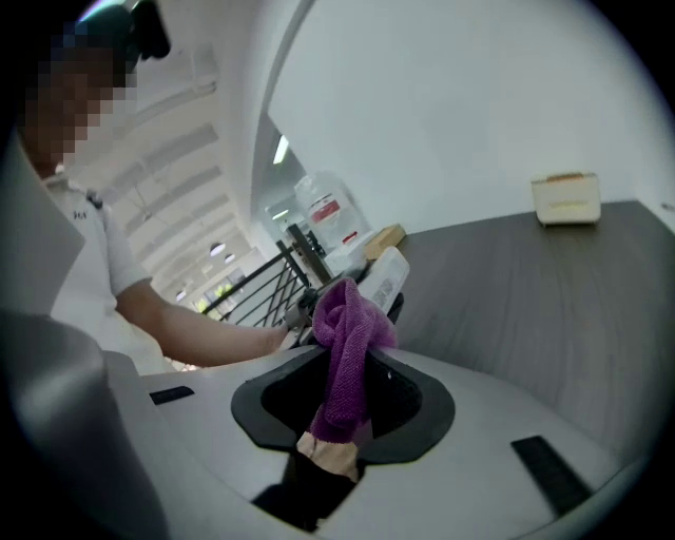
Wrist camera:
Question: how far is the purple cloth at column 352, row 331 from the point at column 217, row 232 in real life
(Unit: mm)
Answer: 5289 mm

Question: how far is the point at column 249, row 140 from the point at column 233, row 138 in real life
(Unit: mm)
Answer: 584 mm

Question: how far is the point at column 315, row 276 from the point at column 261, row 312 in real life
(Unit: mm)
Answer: 1232 mm

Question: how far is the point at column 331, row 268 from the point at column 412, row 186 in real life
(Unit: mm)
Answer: 677 mm

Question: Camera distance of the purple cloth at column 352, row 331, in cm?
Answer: 9.8 cm

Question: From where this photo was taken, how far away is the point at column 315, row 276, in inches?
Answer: 96.4 in

